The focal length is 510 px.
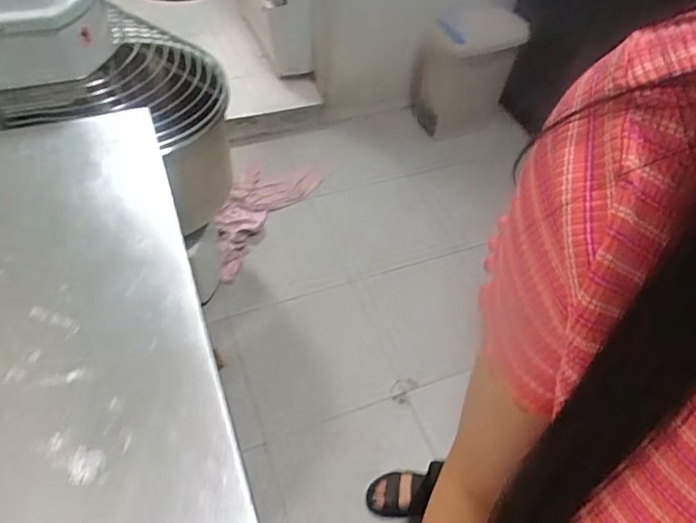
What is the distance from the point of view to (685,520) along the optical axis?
19.3 centimetres

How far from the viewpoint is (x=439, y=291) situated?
163.3cm

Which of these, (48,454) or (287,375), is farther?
(287,375)

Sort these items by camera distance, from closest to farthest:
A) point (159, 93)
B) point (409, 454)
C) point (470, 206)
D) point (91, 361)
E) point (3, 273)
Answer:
point (91, 361), point (3, 273), point (159, 93), point (409, 454), point (470, 206)

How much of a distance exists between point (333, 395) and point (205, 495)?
96.0 centimetres

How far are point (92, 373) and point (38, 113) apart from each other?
646 millimetres

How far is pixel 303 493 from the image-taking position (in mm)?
1260

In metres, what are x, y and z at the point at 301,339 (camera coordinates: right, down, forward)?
(-0.141, 0.235, 1.519)

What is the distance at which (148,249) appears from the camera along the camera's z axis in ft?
2.142

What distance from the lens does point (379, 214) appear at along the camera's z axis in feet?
6.217

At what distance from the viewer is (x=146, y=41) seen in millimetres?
1333

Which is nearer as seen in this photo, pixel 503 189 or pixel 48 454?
pixel 48 454

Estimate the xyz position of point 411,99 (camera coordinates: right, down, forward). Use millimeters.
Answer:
(250, -642, 2009)

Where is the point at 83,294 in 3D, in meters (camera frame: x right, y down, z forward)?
(-0.313, 0.039, 0.598)

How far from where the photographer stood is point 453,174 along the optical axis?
2002 millimetres

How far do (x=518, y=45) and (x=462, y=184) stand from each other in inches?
20.92

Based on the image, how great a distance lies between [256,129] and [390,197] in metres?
0.624

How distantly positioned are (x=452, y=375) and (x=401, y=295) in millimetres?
326

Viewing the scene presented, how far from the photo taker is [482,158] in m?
2.030

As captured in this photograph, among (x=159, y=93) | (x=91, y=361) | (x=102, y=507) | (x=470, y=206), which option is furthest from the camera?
(x=470, y=206)

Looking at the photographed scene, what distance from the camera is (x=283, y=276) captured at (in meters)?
1.668

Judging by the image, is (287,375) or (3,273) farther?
(287,375)

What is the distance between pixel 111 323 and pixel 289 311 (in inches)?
39.98
